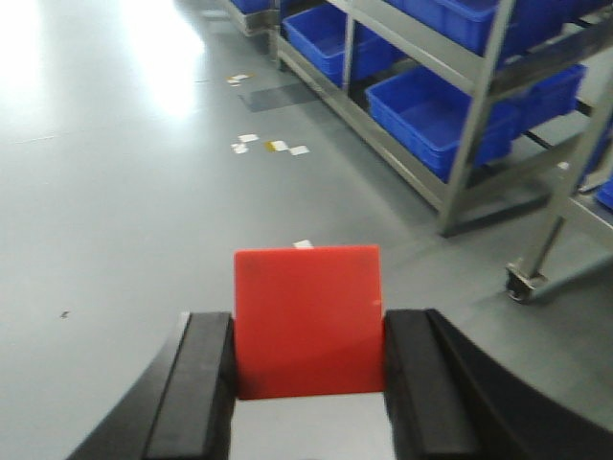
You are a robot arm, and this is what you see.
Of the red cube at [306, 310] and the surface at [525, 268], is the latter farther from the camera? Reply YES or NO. YES
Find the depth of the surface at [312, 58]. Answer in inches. The surface at [312, 58] sits about 77.6 inches away.
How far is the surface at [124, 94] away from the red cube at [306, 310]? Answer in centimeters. Somewhere around 220.8 centimeters.
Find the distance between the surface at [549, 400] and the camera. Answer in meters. Maybe 0.081 meters.
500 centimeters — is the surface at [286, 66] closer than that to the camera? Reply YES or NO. YES
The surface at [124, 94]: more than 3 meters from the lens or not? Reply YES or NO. NO
